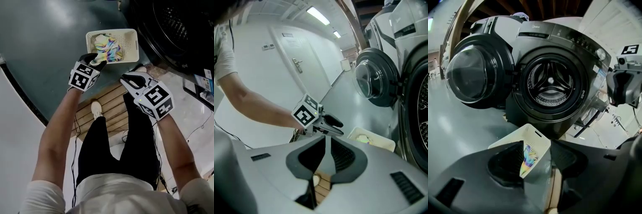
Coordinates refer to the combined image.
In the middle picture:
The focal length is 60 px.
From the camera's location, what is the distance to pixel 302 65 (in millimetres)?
1203

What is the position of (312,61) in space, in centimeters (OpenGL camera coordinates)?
(-25.2, 118.2, -144.3)

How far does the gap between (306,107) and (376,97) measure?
519mm

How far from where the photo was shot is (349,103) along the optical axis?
41.58 inches

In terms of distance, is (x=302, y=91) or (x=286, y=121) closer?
(x=286, y=121)

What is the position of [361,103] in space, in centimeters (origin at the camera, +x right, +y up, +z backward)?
(65.5, 4.9, -90.1)

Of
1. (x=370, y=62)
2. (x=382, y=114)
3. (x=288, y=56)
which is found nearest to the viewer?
(x=370, y=62)

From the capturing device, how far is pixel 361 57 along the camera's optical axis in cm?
34.8

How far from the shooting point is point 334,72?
2426 mm

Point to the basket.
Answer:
(379, 141)

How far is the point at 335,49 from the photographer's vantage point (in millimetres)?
3035

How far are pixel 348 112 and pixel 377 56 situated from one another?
0.801 metres

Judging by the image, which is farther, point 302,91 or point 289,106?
point 302,91

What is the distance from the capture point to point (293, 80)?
105.4 centimetres

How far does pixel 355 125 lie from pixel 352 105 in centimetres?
40.8

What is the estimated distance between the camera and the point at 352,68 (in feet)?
11.680

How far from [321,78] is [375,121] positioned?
5.307 feet

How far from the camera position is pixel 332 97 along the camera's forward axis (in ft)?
5.094
